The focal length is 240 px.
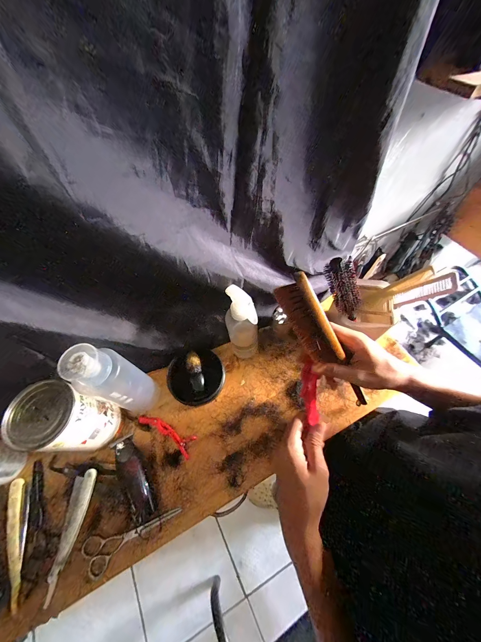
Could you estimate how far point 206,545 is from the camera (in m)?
1.091

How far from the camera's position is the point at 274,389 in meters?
0.433

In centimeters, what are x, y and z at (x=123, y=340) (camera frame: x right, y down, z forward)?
(-16.0, 2.7, 32.6)

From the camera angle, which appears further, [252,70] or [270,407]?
[270,407]

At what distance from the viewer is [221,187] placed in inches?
9.93

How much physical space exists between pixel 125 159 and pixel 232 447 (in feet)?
1.322

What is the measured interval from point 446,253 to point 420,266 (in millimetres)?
588

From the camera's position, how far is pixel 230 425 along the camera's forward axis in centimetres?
41.0

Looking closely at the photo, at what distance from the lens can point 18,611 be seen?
0.310 metres

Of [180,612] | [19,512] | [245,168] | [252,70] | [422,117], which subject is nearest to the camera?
[252,70]

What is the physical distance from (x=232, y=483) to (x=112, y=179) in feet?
1.369

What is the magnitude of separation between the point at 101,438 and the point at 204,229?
1.118 ft

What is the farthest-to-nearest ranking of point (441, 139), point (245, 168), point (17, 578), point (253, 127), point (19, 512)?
1. point (441, 139)
2. point (19, 512)
3. point (17, 578)
4. point (245, 168)
5. point (253, 127)

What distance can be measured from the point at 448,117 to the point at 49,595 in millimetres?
996

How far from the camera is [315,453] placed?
297mm

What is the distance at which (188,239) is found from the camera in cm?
26.4

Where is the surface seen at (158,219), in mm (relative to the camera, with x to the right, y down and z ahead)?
(-80, -99, 232)

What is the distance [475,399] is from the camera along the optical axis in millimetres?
299

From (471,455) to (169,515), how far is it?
0.444 metres

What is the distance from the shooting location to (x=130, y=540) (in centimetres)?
33.7

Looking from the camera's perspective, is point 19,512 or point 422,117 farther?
point 422,117

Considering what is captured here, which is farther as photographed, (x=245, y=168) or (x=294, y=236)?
(x=294, y=236)

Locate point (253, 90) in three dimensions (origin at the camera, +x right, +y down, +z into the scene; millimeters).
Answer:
(11, -194, 200)
